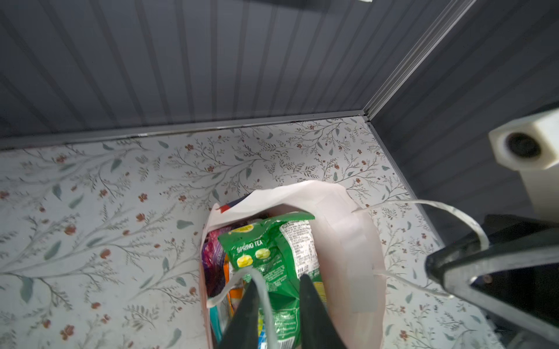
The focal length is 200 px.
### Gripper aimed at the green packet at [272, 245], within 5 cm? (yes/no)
No

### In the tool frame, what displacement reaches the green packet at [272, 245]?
Left: 0.7 cm, down: 6.6 cm, forward: 8.8 cm

